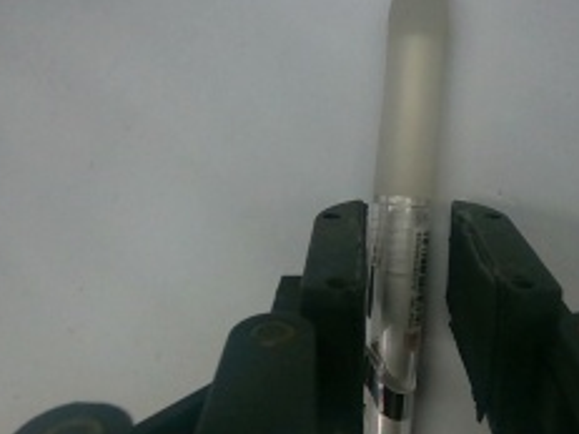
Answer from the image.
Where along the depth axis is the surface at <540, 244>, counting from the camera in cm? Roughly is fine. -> 10
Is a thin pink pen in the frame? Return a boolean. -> false
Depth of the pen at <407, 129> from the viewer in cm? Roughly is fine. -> 10
